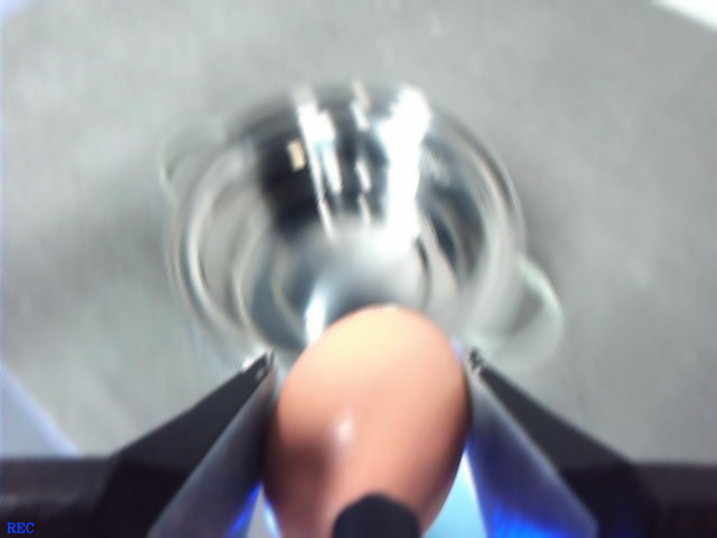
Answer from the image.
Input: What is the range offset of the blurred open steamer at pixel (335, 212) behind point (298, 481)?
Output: approx. 13.6 inches
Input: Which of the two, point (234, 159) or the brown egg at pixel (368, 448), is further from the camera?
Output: point (234, 159)
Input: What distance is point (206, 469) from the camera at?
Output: approx. 3.3 inches
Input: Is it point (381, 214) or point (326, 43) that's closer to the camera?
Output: point (381, 214)
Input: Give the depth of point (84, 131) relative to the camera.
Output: approx. 21.5 inches
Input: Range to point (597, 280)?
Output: approx. 18.2 inches
